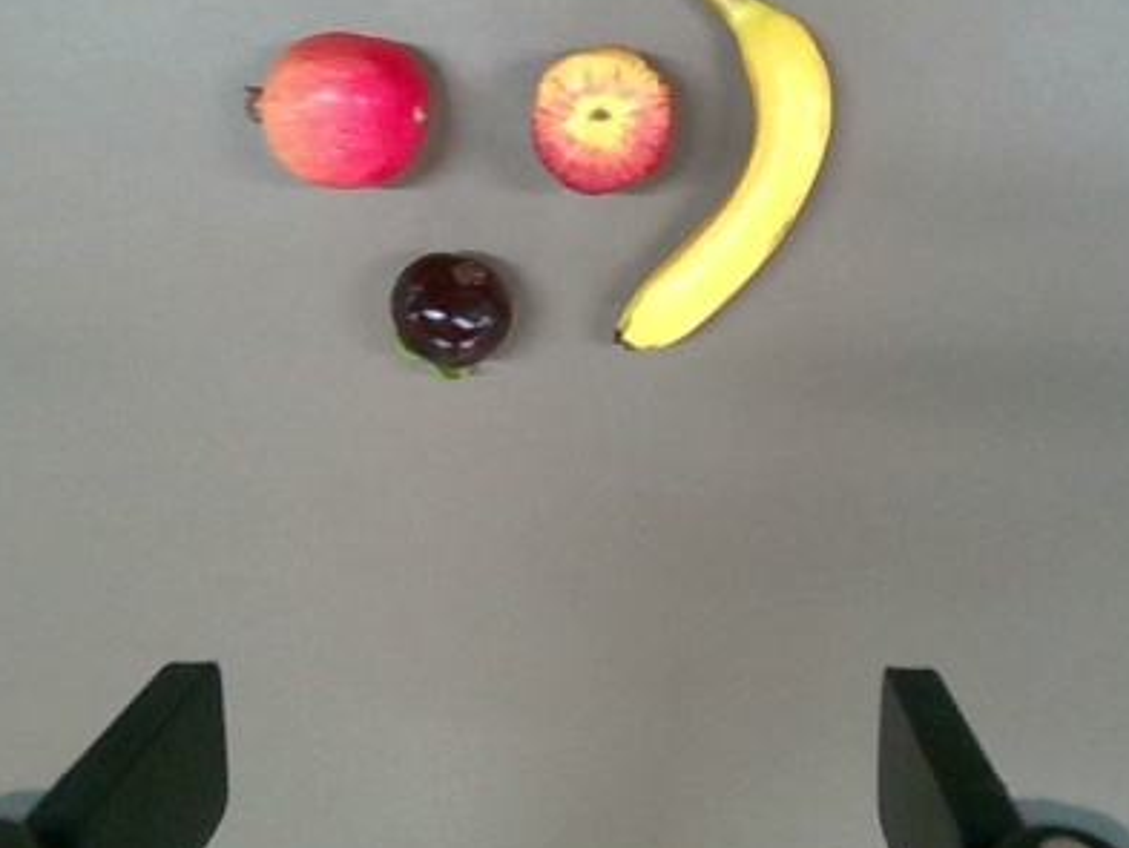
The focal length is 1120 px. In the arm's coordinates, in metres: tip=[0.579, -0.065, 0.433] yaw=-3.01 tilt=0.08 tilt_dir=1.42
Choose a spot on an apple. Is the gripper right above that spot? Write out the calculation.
Apple: at (604, 122)
Spot straight below the gripper: (619, 286)
Offset right in the image ~ -0.004 m
Offset up in the image ~ 0.087 m
Image right, in the arm's axes = (cos(yaw), sin(yaw)) = (cos(-3.01), sin(-3.01)) = (-0.991, -0.131)
Image up, in the arm's axes = (-sin(yaw), cos(yaw)) = (0.131, -0.991)
Move = offset right * image right + offset up * image up = -0.004 * (-0.991, -0.131) + 0.087 * (0.131, -0.991) = (0.015, -0.086) m
Goal = tip + move = (0.579, -0.065) + (0.015, -0.086) = (0.594, -0.151) m
Length of the move = sqrt(0.015**2 + (-0.086)**2) = 0.087 m
Lined up (within 0.02 m)? 0.087 >= 0.02, so no
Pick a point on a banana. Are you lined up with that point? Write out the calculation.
Banana: at (754, 179)
Spot straight below the gripper: (619, 286)
Offset right in the image ~ 0.068 m
Offset up in the image ~ 0.058 m
Image right, in the arm's axes = (cos(yaw), sin(yaw)) = (cos(-3.01), sin(-3.01)) = (-0.991, -0.131)
Image up, in the arm's axes = (-sin(yaw), cos(yaw)) = (0.131, -0.991)
Move = offset right * image right + offset up * image up = 0.068 * (-0.991, -0.131) + 0.058 * (0.131, -0.991) = (-0.060, -0.066) m
Goal = tip + move = (0.579, -0.065) + (-0.060, -0.066) = (0.519, -0.131) m
Length of the move = sqrt((-0.060)**2 + (-0.066)**2) = 0.089 m
Lined up (within 0.02 m)? 0.089 >= 0.02, so no
